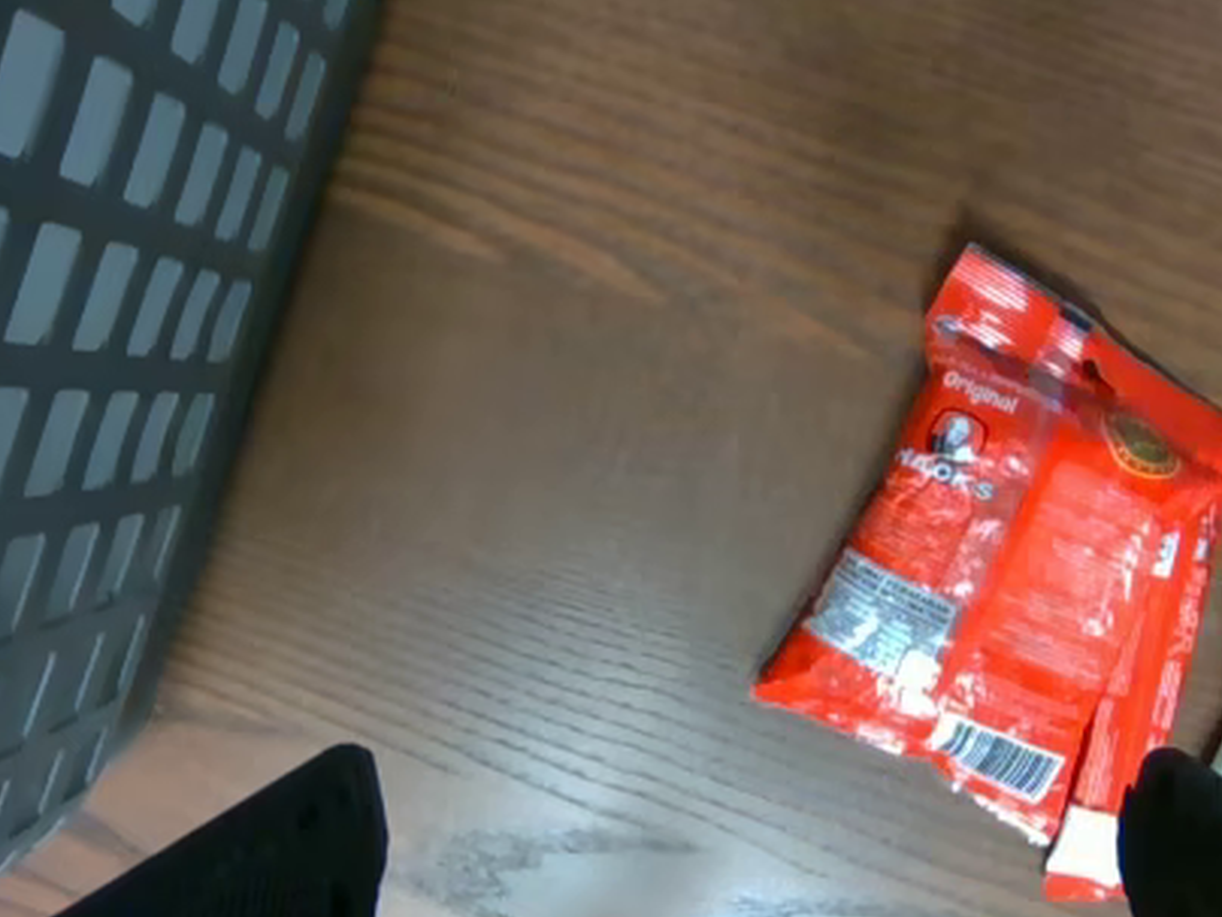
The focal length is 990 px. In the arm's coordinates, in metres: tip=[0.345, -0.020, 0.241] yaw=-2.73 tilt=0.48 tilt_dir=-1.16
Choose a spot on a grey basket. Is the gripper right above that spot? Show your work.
Grey basket: pixel (62, 74)
Going straight down, the gripper lands at: (742, 565)
Gap right in the picture: about -0.134 m
Gap up in the picture: about 0.109 m
Picture right, in the arm's axes = (cos(yaw), sin(yaw)) = (cos(-2.73), sin(-2.73)) = (-0.916, -0.400)
Picture up, in the arm's axes = (-sin(yaw), cos(yaw)) = (0.400, -0.916)
Move = gap right * picture right + gap up * picture up = -0.134 * (-0.916, -0.400) + 0.109 * (0.400, -0.916) = (0.166, -0.046) m
New position = tip + move = (0.345, -0.020) + (0.166, -0.046) = (0.511, -0.066) m
Distance to move = sqrt(0.166^2 + (-0.046)^2) = 0.172 m
Lined up (within 0.02 m)? 0.172 >= 0.02, so no
